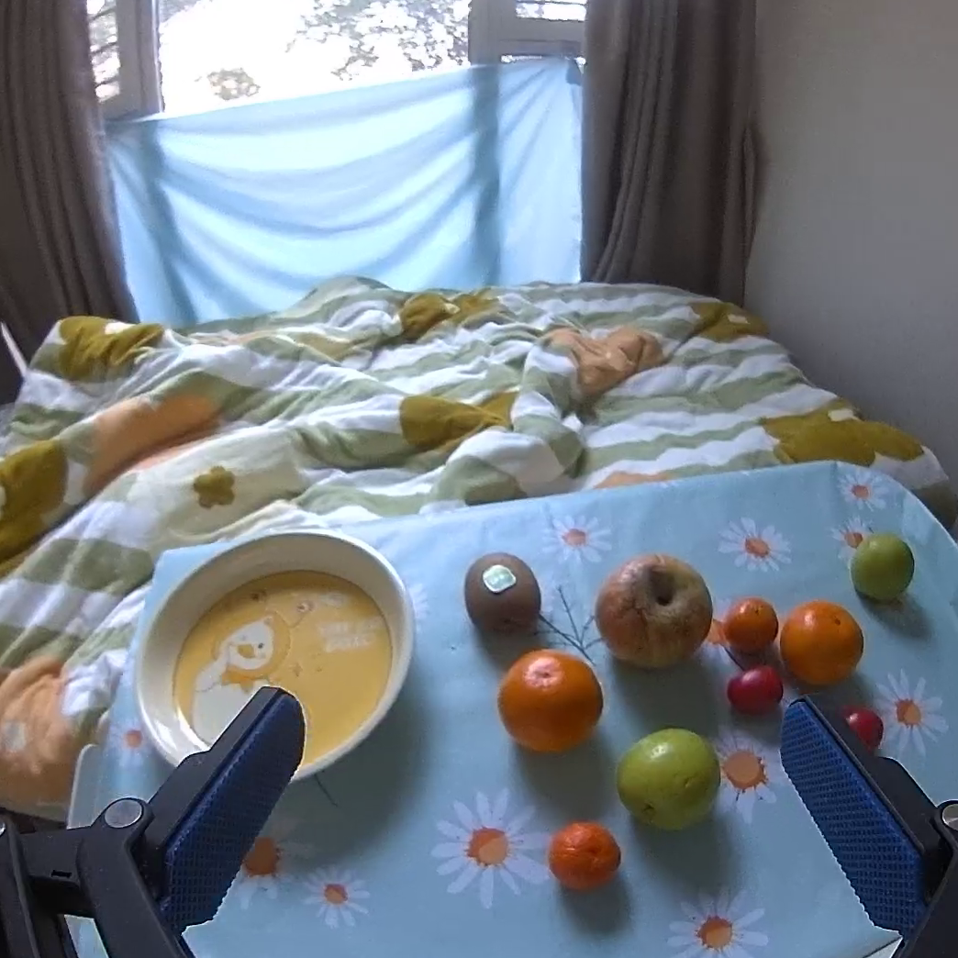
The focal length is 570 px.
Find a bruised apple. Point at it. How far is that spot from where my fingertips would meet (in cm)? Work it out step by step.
Where the fingertips would meet: pixel (543, 679), depth ≈ 13.1 cm
Bruised apple: pixel (652, 606), depth ≈ 32.3 cm
Ahead = object depth − fingertip depth = 32.3 − 13.1 = 19.2 cm
Right of the fingertips ≈ 6.3 cm
Down from the fingertips ≈ 0.8 cm
Straight-line distance = √(ahead² + right² + down²) = √(19.2² + 6.3² + 0.8²) = 20.2 cm
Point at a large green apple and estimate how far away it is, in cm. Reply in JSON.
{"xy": [668, 775], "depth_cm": 25.5}
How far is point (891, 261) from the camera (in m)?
0.856
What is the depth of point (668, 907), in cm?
24.3
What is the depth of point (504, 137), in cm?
125.1
